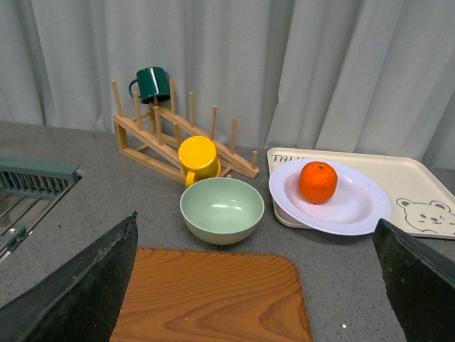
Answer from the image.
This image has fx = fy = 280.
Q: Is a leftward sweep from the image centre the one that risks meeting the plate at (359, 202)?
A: no
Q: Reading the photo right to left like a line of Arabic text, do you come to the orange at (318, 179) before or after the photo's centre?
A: before
